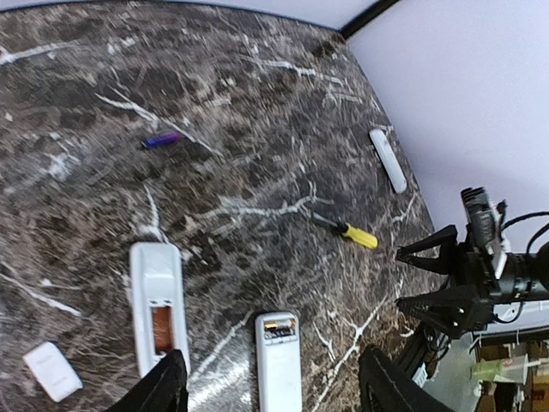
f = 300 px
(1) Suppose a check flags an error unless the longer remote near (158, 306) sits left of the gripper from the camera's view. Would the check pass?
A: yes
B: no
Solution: A: yes
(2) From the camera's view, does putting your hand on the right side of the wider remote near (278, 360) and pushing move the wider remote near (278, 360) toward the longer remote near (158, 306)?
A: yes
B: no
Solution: A: yes
